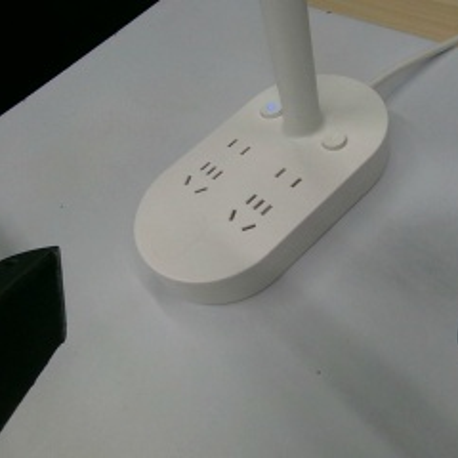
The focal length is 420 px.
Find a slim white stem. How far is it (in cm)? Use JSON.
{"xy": [291, 58], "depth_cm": 21.4}
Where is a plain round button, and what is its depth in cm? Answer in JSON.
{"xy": [334, 144], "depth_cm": 24.2}
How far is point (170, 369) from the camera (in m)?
0.230
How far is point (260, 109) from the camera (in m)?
0.280
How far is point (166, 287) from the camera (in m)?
0.260
